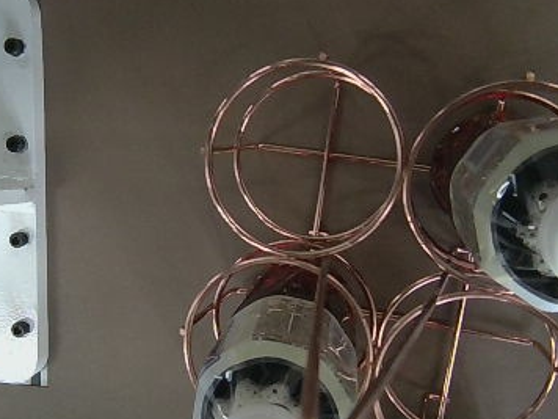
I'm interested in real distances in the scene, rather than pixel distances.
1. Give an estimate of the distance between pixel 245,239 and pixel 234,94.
Around 0.088m.
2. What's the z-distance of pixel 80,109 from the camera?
Around 0.456m.
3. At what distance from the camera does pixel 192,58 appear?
Around 0.441m.
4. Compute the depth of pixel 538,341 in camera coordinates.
Around 0.428m.
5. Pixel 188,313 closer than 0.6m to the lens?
Yes.
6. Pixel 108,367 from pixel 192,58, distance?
Around 0.208m.
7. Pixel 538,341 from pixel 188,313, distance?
Around 0.206m.
